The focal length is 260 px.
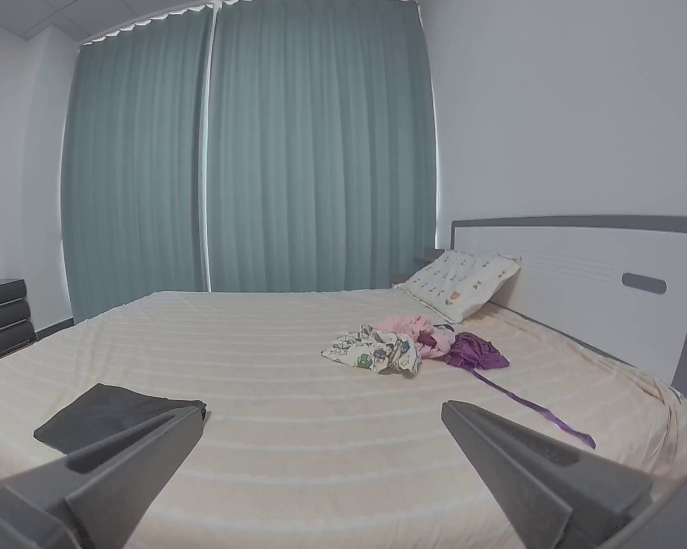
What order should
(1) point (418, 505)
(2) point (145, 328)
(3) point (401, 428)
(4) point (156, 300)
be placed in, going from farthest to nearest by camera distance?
(4) point (156, 300), (2) point (145, 328), (3) point (401, 428), (1) point (418, 505)

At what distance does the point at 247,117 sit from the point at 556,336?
224.0 cm

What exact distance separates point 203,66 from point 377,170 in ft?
5.40

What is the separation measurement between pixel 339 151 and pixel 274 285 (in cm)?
111.9

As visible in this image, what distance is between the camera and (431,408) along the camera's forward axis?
20.77 inches

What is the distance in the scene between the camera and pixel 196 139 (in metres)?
1.71

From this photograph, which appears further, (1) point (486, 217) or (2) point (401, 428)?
(1) point (486, 217)

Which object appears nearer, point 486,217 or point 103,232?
point 486,217

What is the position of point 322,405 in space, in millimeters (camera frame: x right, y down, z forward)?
(-41, 286, 538)

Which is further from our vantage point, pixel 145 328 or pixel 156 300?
pixel 156 300

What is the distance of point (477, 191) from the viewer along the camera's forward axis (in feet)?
4.68

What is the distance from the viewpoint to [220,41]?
1564 millimetres

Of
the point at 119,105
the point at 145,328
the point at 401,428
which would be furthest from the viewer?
the point at 119,105

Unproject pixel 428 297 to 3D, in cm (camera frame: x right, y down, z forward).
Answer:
(43.4, 11.8, 132.4)

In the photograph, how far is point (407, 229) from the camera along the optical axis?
201.9cm

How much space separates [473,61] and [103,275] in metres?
3.19

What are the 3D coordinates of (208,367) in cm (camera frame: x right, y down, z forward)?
(-37.4, 26.4, 65.7)

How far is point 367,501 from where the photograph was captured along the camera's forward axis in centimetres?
30.7

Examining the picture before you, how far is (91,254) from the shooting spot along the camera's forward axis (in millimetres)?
1699

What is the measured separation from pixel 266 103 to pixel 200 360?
1.86 m

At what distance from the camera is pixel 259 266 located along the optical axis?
6.281ft

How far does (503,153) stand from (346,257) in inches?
48.57

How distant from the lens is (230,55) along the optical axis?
5.269 feet
